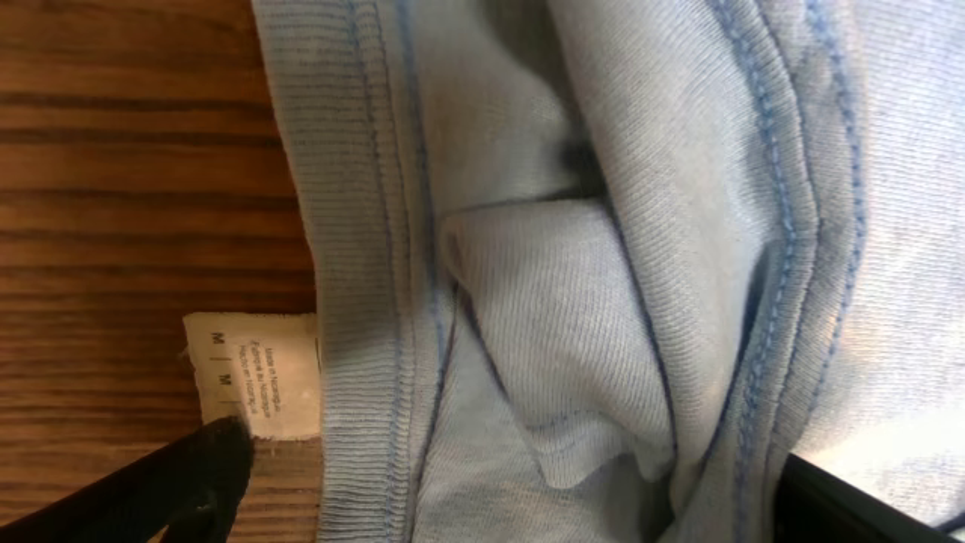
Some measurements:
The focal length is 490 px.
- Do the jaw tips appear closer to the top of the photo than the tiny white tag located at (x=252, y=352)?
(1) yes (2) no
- 2
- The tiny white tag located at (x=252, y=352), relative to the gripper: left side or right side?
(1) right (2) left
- 2
